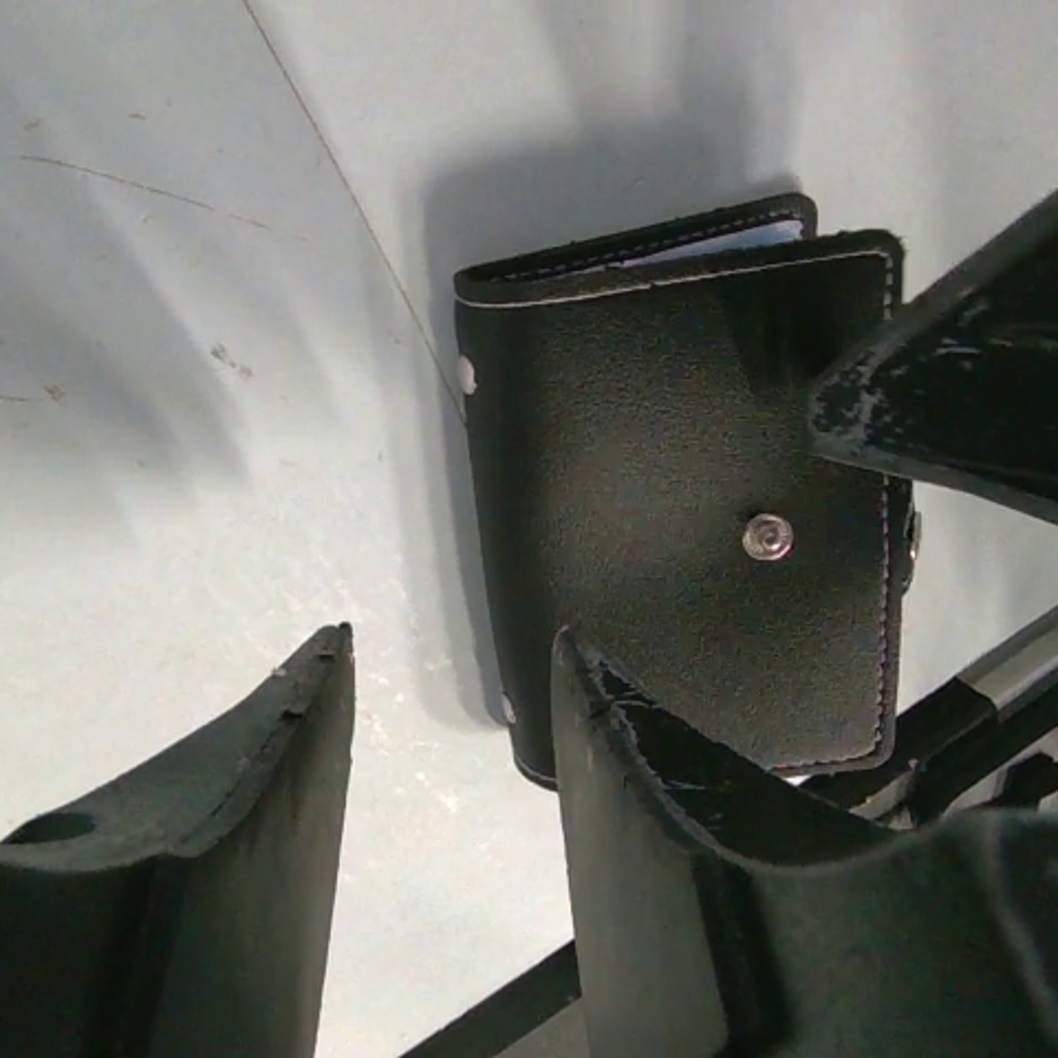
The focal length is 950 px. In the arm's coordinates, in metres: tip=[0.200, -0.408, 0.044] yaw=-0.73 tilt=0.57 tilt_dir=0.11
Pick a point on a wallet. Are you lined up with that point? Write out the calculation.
Wallet: at (682, 541)
Spot straight below the gripper: (378, 557)
Gap right in the image ≈ 0.050 m
Gap up in the image ≈ 0.004 m
Image right, in the arm's axes = (cos(yaw), sin(yaw)) = (cos(-0.73), sin(-0.73)) = (0.745, -0.667)
Image up, in the arm's axes = (-sin(yaw), cos(yaw)) = (0.667, 0.745)
Move = gap right × image right + gap up × image up = 0.050 × (0.745, -0.667) + 0.004 × (0.667, 0.745) = (0.040, -0.030) m
Goal = tip + move = (0.200, -0.408) + (0.040, -0.030) = (0.240, -0.438) m
Distance to move = √(0.040² + (-0.030)²) = 0.050 m
Lined up (within 0.02 m)? 0.050 ≥ 0.02, so no
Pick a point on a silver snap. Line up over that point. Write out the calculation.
Silver snap: at (765, 534)
Spot straight below the gripper: (378, 557)
Gap right in the image ≈ 0.065 m
Gap up in the image ≈ 0.006 m
Image right, in the arm's axes = (cos(yaw), sin(yaw)) = (cos(-0.73), sin(-0.73)) = (0.745, -0.667)
Image up, in the arm's axes = (-sin(yaw), cos(yaw)) = (0.667, 0.745)
Move = gap right × image right + gap up × image up = 0.065 × (0.745, -0.667) + 0.006 × (0.667, 0.745) = (0.052, -0.039) m
Goal = tip + move = (0.200, -0.408) + (0.052, -0.039) = (0.252, -0.447) m
Distance to move = √(0.052² + (-0.039)²) = 0.065 m
Lined up to begin with (within 0.02 m)? 0.065 ≥ 0.02, so no
